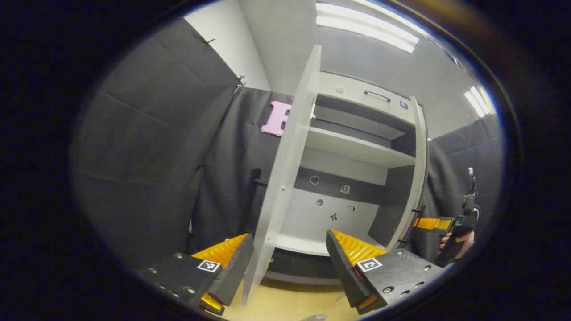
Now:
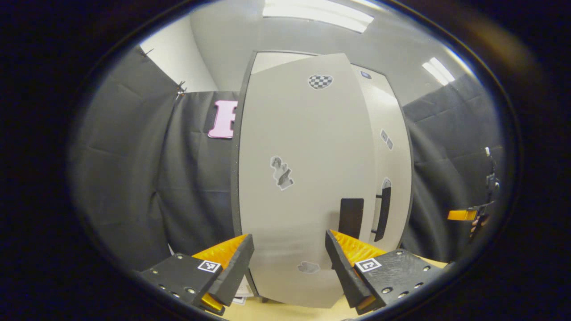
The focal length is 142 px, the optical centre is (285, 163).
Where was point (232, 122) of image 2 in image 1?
[283, 122]
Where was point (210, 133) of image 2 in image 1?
[263, 128]
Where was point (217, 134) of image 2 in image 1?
[268, 130]
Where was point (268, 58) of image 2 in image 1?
[327, 79]
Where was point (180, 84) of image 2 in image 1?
[240, 78]
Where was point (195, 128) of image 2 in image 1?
[250, 121]
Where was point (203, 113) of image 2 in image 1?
[259, 109]
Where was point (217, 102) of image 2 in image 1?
[272, 102]
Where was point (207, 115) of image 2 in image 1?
[262, 112]
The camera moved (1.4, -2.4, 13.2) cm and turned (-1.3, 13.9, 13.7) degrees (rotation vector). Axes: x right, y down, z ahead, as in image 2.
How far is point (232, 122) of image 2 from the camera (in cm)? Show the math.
Match in image 1: (283, 122)
Lens distortion: too large to triangulate
Estimated depth ~ 89.6 cm
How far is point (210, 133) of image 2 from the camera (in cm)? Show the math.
Match in image 1: (263, 128)
Lens distortion: too large to triangulate
Estimated depth ~ 83.5 cm
